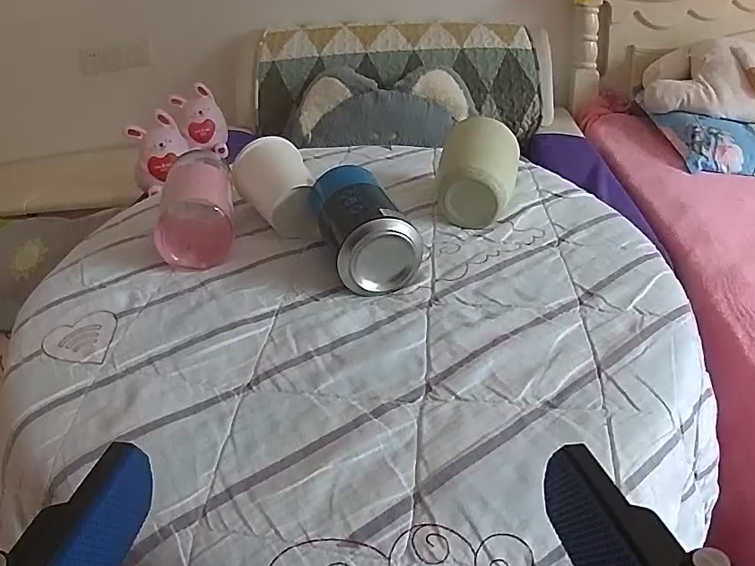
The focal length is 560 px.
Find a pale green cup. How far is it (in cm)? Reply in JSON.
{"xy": [476, 172], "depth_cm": 45.2}
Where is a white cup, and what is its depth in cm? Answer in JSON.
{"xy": [274, 183], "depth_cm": 47.6}
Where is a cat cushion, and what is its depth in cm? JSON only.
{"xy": [376, 105], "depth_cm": 108.7}
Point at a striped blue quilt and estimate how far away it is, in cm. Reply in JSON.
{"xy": [358, 407], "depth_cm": 31.0}
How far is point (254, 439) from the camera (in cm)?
29.6
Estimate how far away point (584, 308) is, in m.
0.370
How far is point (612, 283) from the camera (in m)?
0.391
